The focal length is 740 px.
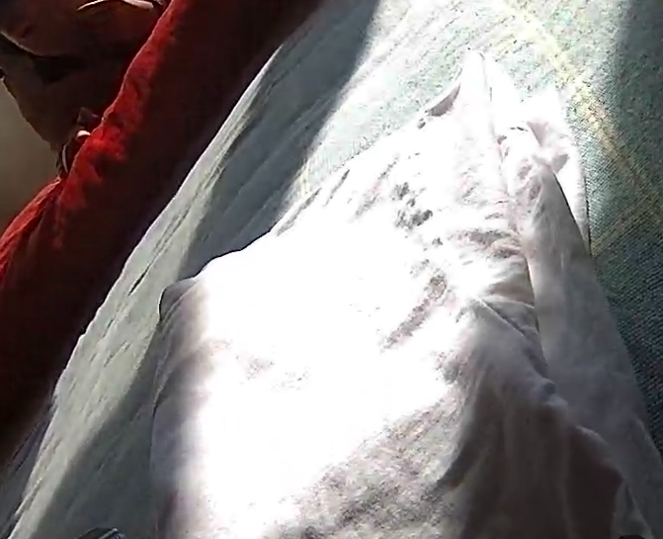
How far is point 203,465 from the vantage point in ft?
1.001

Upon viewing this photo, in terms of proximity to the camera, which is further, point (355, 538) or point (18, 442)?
point (18, 442)

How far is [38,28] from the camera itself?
104.2 cm

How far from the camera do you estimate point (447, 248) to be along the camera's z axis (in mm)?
238

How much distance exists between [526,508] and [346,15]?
1.628ft

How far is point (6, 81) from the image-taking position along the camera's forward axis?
3.839ft

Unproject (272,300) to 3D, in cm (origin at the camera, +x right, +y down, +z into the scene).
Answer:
(-2.6, 1.3, 32.7)

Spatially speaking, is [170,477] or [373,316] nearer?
[373,316]

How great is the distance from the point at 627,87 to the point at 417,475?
15.4 centimetres

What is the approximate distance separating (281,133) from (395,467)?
1.235 ft

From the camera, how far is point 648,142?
0.734ft

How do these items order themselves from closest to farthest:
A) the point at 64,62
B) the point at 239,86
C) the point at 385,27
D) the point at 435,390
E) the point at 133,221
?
the point at 435,390 → the point at 385,27 → the point at 239,86 → the point at 133,221 → the point at 64,62

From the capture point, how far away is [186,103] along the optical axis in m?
0.817

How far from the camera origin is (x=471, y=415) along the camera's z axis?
0.621ft

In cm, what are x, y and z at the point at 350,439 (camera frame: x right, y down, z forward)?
(0.6, 5.4, 23.1)

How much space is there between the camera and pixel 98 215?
87.4 cm

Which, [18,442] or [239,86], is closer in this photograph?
[239,86]

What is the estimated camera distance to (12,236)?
1.328m

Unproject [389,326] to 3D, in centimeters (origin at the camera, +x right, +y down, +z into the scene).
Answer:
(1.9, 1.9, 24.3)

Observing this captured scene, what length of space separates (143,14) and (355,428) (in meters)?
0.997

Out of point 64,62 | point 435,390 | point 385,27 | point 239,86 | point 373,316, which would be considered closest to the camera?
point 435,390

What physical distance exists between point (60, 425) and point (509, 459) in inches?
25.28

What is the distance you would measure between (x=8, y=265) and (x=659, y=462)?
99.2cm
